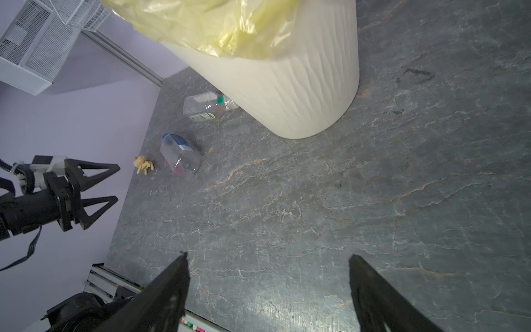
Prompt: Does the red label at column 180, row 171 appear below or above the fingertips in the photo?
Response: above

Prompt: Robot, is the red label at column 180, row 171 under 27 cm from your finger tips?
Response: nope

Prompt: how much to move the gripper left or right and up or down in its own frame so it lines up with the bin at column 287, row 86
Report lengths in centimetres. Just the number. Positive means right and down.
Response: 2.7, -5.9

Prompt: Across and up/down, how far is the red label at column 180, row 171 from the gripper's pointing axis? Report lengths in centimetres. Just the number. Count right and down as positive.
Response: -22.3, 15.5

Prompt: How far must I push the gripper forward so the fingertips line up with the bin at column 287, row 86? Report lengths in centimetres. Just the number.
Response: 18.7

